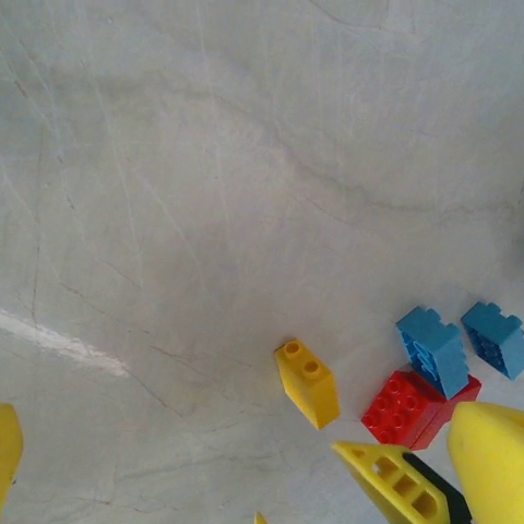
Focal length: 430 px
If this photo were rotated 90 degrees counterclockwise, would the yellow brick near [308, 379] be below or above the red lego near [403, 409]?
Below.

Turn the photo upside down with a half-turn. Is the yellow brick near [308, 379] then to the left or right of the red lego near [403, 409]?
Right.

